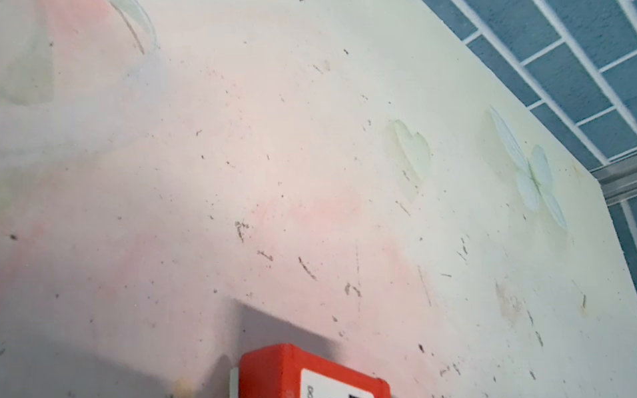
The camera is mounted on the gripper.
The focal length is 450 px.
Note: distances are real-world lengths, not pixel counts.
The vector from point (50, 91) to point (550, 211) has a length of 39.5cm.
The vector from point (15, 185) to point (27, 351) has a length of 3.8cm.
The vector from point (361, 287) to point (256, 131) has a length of 7.2cm.
